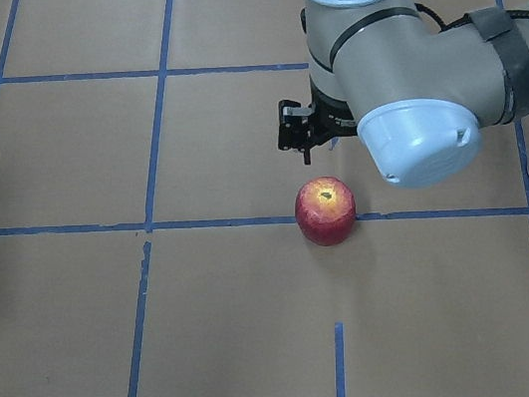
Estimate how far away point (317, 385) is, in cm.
79.8
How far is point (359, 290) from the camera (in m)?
0.840
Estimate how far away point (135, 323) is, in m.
0.839
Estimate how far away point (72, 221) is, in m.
0.904
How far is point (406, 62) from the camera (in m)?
0.474
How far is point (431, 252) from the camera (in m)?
0.859
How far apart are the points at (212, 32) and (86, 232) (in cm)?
34.5
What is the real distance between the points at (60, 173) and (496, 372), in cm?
61.9
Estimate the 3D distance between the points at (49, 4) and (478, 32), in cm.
79.9
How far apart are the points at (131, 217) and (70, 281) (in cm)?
10.9
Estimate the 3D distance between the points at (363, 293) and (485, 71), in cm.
41.2
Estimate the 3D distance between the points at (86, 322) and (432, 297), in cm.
42.0
